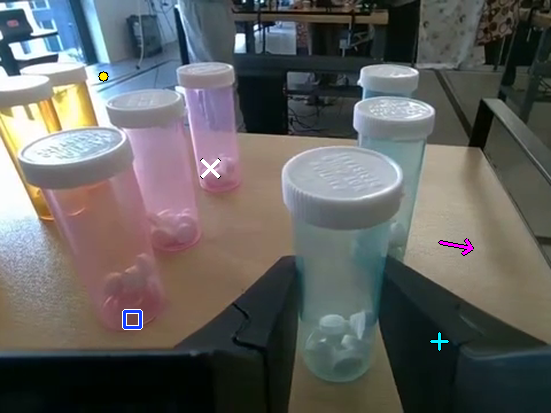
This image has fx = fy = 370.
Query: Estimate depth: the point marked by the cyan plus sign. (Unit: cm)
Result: I'd say 6.4 centimeters.
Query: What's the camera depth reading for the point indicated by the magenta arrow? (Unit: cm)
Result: About 15.5 centimeters from the camera.
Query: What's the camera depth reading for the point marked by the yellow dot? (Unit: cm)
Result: That's 434.6 centimeters.
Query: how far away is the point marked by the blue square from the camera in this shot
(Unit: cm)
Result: The depth is 12.9 centimeters.
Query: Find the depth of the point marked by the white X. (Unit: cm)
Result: It's about 20.0 centimeters away.
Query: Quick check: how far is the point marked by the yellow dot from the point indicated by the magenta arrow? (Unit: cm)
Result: roughly 488.3 centimeters
